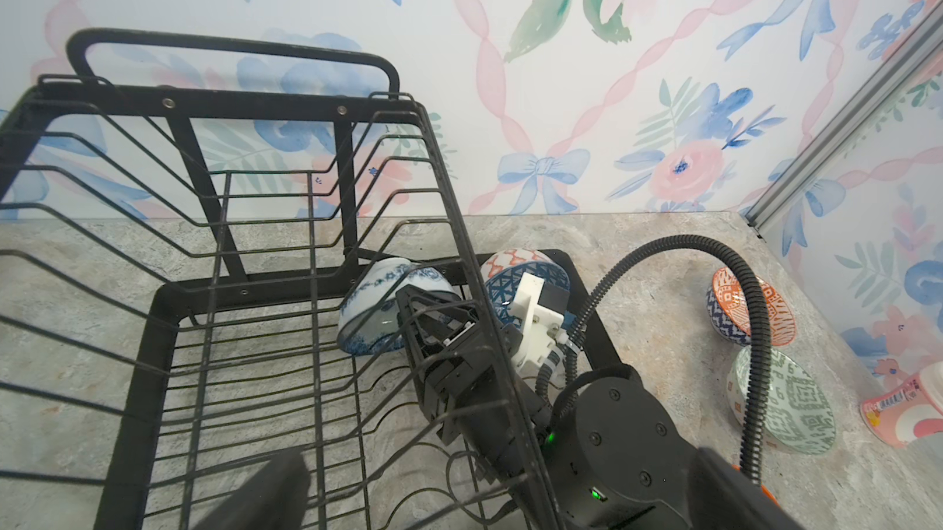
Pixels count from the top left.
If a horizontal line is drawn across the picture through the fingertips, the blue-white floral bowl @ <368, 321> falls above it.
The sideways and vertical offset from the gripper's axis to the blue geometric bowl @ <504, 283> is 11 mm to the right and 117 mm down.
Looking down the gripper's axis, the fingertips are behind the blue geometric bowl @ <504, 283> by 270 mm.
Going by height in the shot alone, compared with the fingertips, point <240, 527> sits lower.
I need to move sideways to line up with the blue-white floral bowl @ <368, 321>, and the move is 112 mm to the left.
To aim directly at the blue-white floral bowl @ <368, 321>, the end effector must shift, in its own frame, down.
